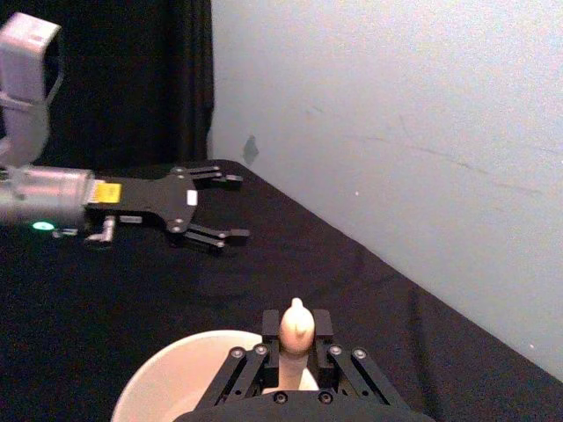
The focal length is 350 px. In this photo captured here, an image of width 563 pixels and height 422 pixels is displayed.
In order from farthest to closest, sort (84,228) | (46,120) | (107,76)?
(107,76)
(84,228)
(46,120)

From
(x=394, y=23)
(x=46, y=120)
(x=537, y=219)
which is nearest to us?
(x=46, y=120)

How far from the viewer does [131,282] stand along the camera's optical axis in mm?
420

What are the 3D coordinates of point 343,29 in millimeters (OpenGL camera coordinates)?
(95, 270, -510)

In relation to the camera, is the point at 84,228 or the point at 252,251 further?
the point at 252,251

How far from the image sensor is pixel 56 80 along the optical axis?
243 mm

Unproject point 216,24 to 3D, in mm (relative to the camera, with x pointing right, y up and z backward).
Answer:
(-149, 444, -815)

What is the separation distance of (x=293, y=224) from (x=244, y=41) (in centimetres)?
42.4

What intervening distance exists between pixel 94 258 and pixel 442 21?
1.693 ft

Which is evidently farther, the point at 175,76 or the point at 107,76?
the point at 175,76

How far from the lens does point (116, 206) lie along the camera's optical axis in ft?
1.020

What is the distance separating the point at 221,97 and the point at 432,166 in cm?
59.5

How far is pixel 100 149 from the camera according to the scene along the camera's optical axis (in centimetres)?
84.9

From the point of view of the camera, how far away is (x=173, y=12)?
0.811 meters

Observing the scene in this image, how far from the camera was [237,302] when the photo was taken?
0.411 m

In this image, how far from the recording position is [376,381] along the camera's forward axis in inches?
4.73

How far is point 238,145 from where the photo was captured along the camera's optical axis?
835 millimetres

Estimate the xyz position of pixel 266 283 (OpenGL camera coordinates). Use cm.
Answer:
(-1.6, -9.4, -44.9)

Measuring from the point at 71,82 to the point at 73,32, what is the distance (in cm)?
10.1

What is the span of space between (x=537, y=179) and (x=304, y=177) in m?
0.373

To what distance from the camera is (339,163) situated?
56.9 centimetres

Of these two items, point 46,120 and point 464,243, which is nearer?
point 46,120

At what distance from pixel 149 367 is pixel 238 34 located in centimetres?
70.9
